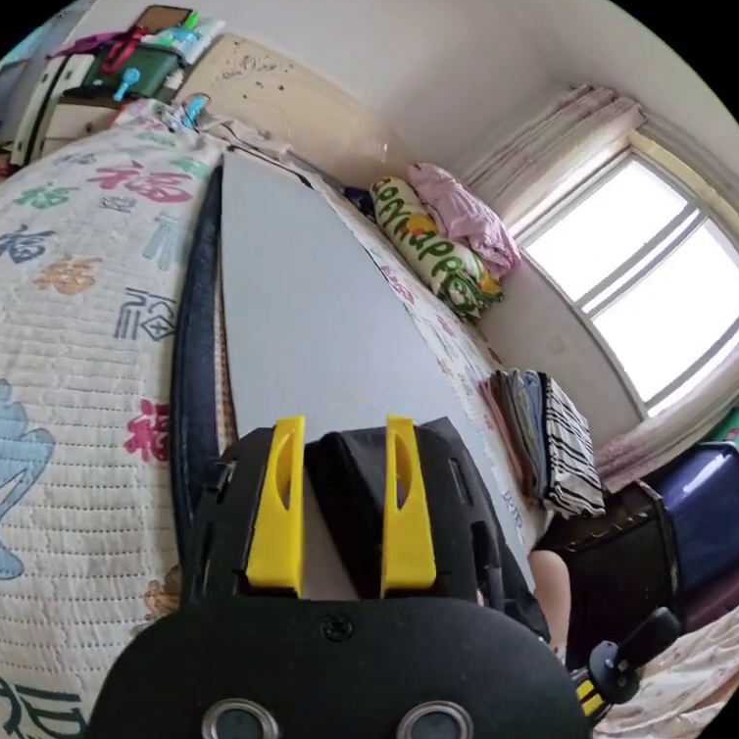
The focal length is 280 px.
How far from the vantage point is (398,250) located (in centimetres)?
218.8

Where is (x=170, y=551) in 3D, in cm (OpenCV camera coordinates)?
(-17.9, 15.8, 16.9)

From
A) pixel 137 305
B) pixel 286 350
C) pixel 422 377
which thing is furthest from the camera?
pixel 422 377

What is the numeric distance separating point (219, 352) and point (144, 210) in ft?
1.471

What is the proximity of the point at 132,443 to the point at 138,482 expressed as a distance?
0.042 meters

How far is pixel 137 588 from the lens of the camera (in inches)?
4.98

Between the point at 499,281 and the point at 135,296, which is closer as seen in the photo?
the point at 135,296

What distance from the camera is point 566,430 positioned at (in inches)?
39.68

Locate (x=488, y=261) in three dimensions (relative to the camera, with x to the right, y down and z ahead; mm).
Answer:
(980, -907, 2107)

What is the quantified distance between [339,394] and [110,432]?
0.325m

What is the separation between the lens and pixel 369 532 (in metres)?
0.251

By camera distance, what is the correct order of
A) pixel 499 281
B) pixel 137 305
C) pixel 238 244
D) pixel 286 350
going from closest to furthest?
pixel 137 305
pixel 286 350
pixel 238 244
pixel 499 281

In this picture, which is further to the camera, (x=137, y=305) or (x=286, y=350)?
(x=286, y=350)

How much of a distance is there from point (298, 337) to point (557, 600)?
1031 millimetres

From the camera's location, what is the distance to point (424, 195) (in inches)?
85.64

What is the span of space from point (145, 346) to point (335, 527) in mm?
322

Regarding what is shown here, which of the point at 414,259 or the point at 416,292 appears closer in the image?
the point at 416,292

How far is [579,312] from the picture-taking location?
194.6cm

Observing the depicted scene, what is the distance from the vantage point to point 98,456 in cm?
17.0

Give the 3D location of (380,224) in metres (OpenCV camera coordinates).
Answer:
(0.120, -1.308, 2.346)

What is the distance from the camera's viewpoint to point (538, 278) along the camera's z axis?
218.1cm

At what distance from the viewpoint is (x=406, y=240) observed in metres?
2.078

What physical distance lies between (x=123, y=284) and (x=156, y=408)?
216 millimetres
